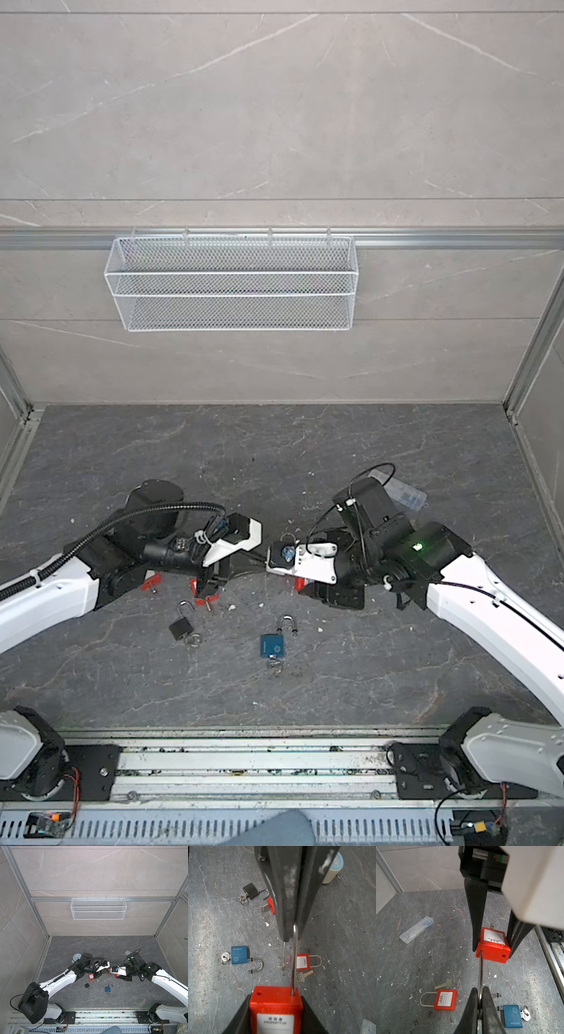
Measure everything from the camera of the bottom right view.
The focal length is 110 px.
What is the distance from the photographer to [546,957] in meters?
0.300

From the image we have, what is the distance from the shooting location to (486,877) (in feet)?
0.276

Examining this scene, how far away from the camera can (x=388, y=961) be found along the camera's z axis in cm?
37.1

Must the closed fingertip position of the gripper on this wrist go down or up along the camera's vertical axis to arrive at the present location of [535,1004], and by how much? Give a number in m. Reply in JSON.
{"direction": "down", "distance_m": 0.093}

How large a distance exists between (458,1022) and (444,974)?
0.116 metres

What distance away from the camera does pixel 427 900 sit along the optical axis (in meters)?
0.566

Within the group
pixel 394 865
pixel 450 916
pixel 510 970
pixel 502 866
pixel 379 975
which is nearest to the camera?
pixel 502 866

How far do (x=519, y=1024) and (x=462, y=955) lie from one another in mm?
210

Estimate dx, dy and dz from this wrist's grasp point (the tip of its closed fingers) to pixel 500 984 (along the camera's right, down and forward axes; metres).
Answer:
(0.072, 0.062, 0.176)

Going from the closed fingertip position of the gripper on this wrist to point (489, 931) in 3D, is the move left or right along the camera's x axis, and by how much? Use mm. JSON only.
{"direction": "right", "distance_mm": 18}

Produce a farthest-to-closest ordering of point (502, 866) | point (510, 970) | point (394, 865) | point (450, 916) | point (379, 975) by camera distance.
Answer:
point (394, 865)
point (450, 916)
point (379, 975)
point (510, 970)
point (502, 866)

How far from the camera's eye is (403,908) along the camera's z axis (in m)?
0.552

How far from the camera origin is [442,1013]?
0.260m

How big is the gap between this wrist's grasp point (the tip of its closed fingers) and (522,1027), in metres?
0.189

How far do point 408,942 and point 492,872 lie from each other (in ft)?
1.329

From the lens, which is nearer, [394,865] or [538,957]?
[538,957]

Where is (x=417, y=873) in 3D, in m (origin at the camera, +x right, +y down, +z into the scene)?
(-0.296, -0.356, 0.620)

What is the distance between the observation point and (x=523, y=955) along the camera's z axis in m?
0.306

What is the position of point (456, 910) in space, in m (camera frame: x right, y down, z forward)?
(-0.059, -0.128, 0.484)

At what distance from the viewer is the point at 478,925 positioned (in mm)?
108

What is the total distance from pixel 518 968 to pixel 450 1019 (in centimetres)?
20.4

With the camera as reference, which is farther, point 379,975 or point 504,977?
point 379,975

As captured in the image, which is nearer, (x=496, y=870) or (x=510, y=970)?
(x=496, y=870)

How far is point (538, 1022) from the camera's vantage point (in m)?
0.217

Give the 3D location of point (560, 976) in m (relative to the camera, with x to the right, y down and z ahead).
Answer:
(0.237, 0.088, 0.257)

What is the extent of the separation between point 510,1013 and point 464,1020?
0.208 metres

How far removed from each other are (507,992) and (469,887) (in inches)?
9.95
